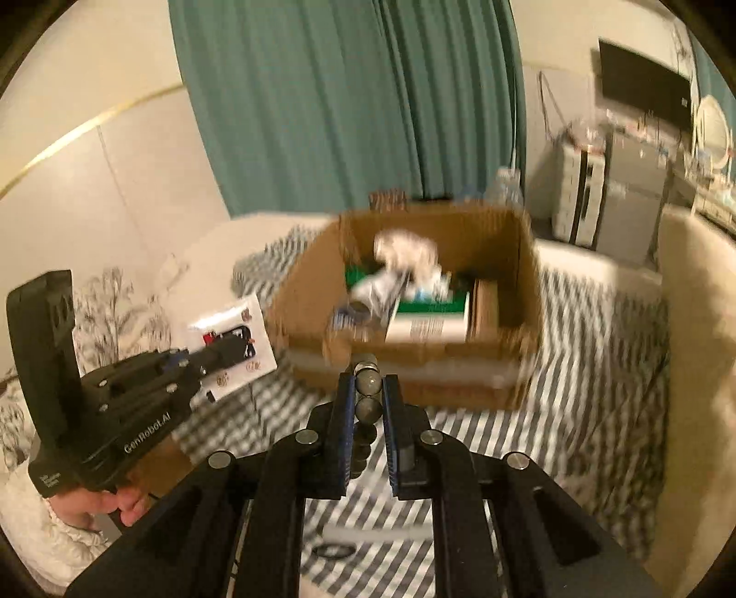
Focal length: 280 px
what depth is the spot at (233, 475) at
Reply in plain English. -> The camera is 6.4 centimetres from the spot at (233, 475).
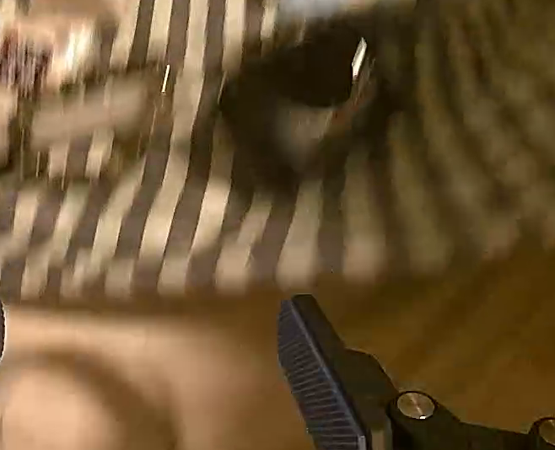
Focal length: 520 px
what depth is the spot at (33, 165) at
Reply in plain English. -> The camera is 20.5 centimetres from the spot at (33, 165).
